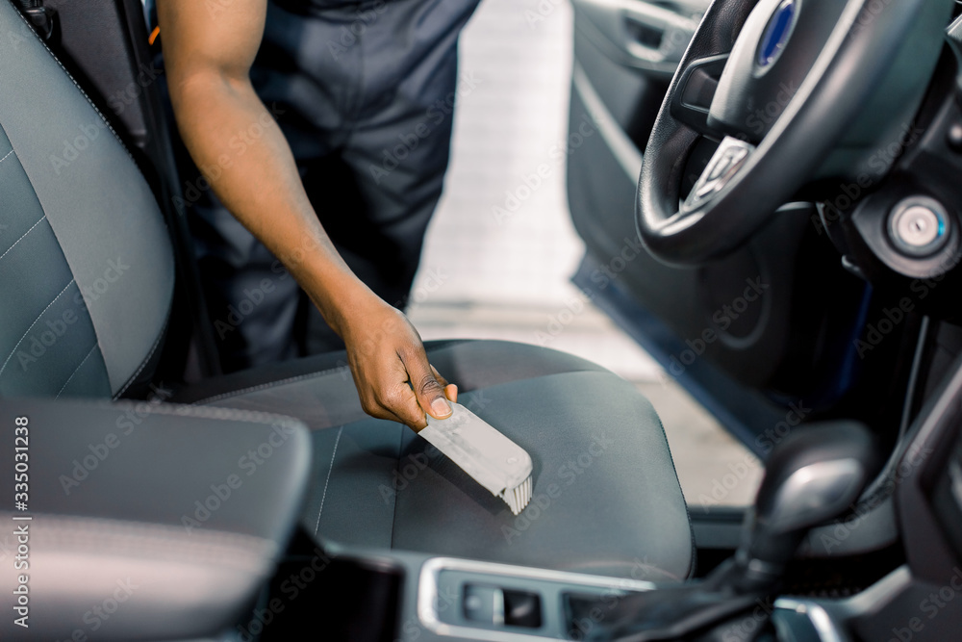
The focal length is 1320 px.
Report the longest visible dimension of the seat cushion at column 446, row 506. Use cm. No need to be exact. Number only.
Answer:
47
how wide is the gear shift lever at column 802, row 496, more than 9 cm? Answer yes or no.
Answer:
no
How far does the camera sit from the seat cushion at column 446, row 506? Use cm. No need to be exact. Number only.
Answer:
117
